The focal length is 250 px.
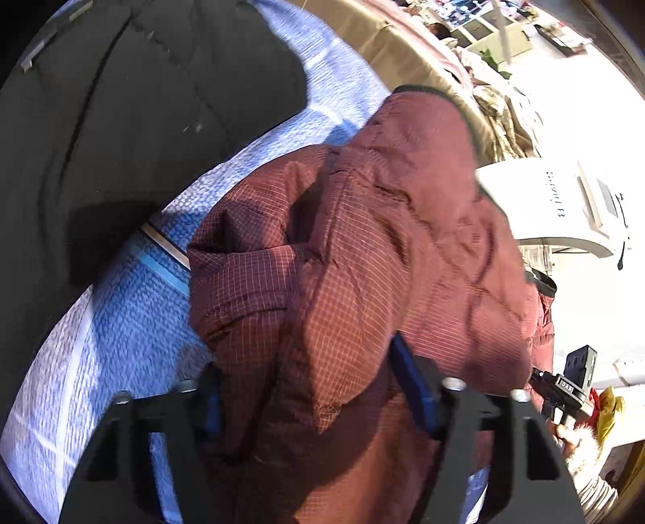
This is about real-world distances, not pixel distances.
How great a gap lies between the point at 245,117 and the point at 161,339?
126 mm

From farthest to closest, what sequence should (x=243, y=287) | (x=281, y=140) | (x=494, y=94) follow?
(x=494, y=94)
(x=281, y=140)
(x=243, y=287)

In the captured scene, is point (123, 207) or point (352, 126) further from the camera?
point (352, 126)

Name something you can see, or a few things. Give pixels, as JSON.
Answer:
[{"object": "puffy dark red jacket", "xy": [363, 250]}]

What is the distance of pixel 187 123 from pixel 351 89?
164 millimetres

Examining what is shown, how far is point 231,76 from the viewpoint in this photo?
0.311 ft

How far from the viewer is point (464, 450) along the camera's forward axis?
0.04 metres

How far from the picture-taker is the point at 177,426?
0.157 feet

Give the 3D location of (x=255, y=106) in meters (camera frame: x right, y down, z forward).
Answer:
(-0.038, -0.094, 0.115)

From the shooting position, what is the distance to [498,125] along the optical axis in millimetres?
733

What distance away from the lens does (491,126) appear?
0.75 metres

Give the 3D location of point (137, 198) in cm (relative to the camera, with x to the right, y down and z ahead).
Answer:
(-8.2, -3.2, 8.3)

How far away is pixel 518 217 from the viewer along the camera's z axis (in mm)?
674

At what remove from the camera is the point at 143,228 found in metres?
0.10

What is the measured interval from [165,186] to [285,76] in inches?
3.91

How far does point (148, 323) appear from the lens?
0.325 ft

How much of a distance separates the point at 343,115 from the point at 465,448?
219mm

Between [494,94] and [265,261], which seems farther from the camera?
[494,94]
